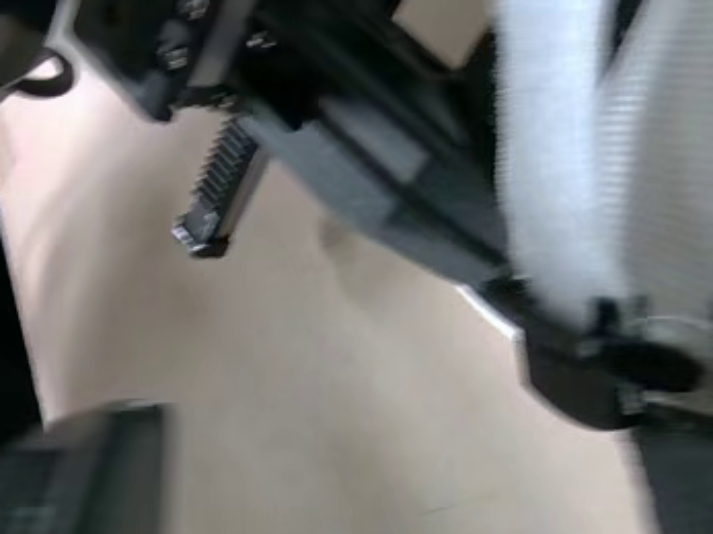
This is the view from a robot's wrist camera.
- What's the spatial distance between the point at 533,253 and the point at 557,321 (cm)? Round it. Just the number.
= 1
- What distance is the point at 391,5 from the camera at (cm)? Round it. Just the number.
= 16
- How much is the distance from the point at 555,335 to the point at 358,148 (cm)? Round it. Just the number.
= 5
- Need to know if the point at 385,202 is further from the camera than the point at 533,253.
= yes
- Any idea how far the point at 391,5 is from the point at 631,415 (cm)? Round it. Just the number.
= 10
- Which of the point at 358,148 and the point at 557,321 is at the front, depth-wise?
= point at 557,321
